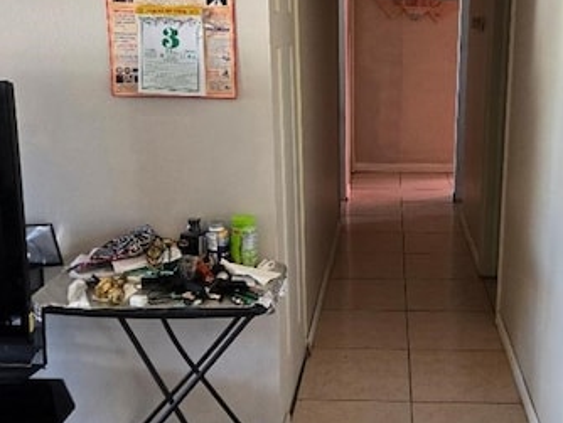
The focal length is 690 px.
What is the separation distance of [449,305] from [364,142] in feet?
11.1

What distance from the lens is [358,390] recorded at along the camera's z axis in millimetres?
2776

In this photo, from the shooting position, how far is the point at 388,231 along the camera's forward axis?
4.88m

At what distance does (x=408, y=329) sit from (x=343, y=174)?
2235mm

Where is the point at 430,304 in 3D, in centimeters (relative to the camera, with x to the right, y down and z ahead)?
(79, 49, 359)

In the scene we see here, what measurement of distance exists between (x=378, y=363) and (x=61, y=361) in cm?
128

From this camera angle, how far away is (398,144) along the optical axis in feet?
21.9

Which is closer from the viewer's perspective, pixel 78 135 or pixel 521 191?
pixel 78 135

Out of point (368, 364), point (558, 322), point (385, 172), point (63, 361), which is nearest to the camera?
point (558, 322)

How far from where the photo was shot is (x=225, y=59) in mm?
2102

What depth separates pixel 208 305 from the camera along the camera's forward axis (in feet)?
6.14

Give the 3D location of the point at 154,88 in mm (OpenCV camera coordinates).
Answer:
(-375, -371, 2150)

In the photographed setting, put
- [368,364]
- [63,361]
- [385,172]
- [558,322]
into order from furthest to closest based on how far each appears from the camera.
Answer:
[385,172]
[368,364]
[63,361]
[558,322]

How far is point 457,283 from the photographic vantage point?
12.6 feet

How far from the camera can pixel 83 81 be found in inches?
86.4

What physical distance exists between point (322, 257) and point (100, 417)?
165cm

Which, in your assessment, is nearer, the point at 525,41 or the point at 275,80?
the point at 275,80

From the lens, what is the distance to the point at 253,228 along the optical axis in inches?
85.0

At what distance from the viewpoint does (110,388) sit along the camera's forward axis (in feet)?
7.97

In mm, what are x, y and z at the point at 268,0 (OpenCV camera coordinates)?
(-34, -625, 2068)

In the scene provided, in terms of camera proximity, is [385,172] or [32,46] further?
[385,172]

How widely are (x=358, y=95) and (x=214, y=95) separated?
15.2 feet

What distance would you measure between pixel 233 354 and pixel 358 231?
8.74 ft
